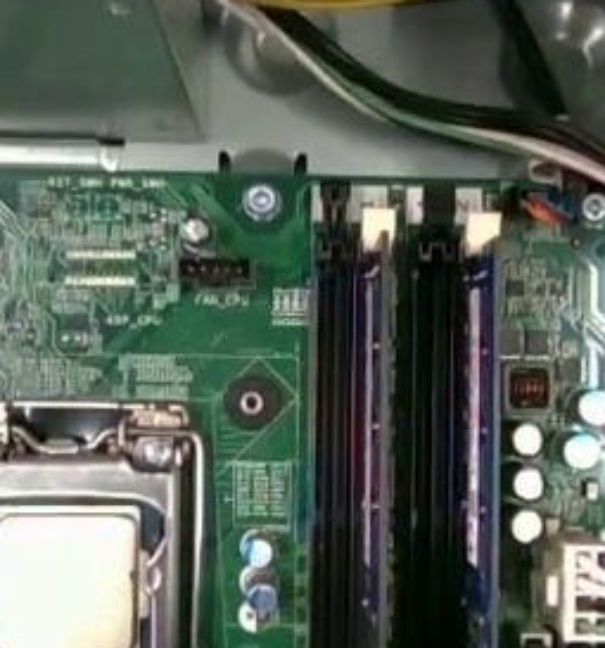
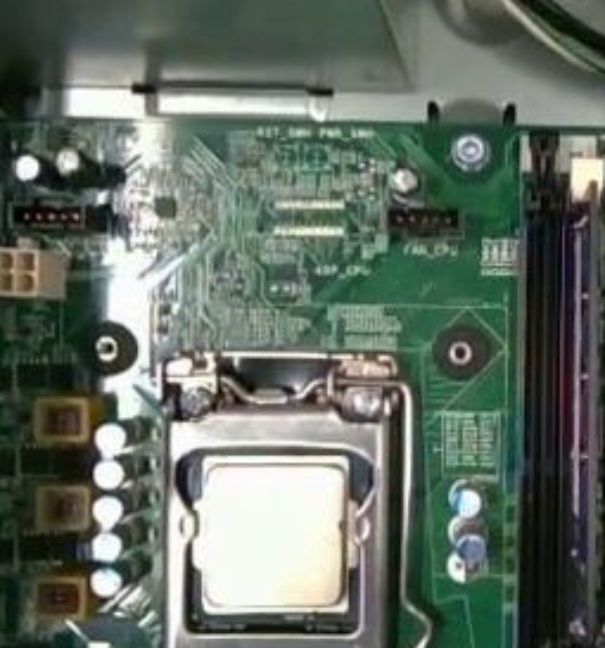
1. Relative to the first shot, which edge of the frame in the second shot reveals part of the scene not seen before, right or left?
left
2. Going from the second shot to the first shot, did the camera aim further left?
no
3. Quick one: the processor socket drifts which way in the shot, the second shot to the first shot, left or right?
left
